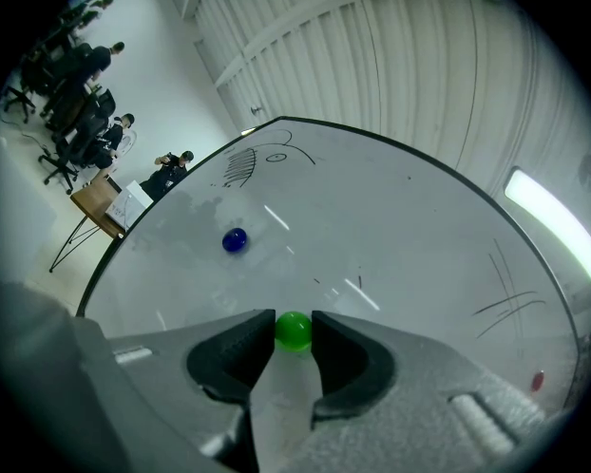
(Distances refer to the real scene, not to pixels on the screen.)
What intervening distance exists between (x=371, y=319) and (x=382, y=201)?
0.128 m

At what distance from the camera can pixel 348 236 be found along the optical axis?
0.458ft

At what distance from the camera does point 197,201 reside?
0.219 meters

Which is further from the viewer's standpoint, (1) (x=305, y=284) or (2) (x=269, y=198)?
(2) (x=269, y=198)

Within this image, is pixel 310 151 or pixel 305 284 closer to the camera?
pixel 305 284

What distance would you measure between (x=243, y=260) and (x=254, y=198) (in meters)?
0.089

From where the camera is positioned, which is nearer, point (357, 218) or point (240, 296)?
point (240, 296)

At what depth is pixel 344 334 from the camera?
0.070 metres

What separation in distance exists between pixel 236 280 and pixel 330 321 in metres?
0.097

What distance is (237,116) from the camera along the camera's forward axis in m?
2.537

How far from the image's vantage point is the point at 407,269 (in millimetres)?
112

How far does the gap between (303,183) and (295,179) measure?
0.015 metres

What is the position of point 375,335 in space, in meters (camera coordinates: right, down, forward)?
(0.043, 0.053, 0.063)

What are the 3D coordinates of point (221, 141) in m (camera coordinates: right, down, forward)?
(-1.586, -2.077, 2.590)

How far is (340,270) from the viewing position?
12.4 cm

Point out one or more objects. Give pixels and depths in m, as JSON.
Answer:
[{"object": "green magnet", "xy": [295, 331], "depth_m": 0.100}]

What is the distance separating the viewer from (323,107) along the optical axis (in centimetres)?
135.6

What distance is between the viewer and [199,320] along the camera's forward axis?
0.392 feet
